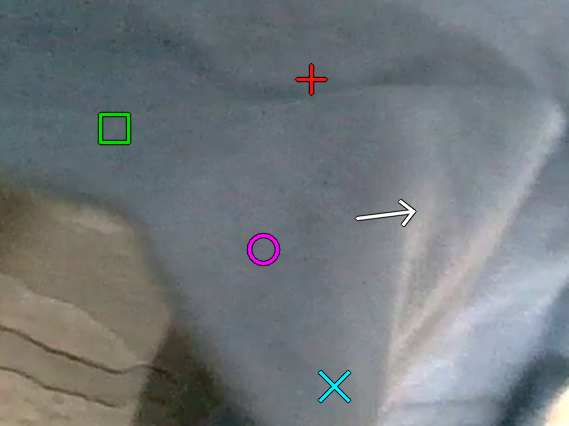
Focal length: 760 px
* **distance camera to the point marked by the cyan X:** 9.6 cm
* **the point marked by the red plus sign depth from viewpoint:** 12.8 cm
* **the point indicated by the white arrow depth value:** 12.1 cm
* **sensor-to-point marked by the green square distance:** 10.8 cm
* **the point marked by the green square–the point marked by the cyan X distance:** 4.7 cm
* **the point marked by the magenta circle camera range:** 10.7 cm
